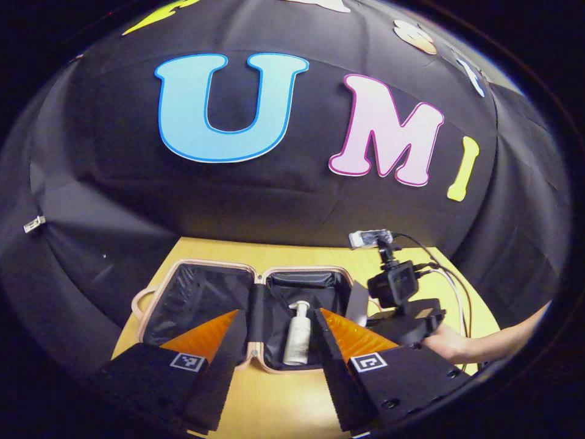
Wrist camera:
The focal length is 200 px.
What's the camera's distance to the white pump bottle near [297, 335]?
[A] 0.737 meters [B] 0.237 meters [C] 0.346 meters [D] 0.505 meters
C
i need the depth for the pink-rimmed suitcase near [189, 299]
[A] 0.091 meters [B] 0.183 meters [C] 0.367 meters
C
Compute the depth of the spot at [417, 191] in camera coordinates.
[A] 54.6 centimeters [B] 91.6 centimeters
A
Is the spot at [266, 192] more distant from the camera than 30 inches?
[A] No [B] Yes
A
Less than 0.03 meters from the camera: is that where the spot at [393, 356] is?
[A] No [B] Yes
A
